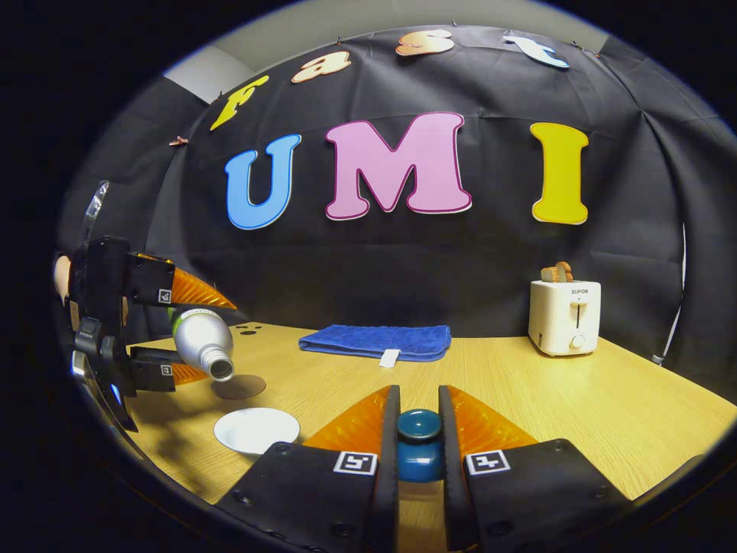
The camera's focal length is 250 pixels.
Depth order question: does the teacup lid @ (418, 442) come after the toaster @ (563, 316) going away from the camera?
nope

What depth does the camera see the folded blue towel @ (374, 340) at? Answer in millimetres.
573

The surface at (517, 182) closer than the surface at (576, 351)?
nope

Find the depth of the surface at (579, 359). Answer in millimetres.
311

How far is the surface at (496, 257) from where the picture was taken? Answer in millimetres.
527

Give the depth of the surface at (264, 346) relative to the camera. Answer in millimetres.
598

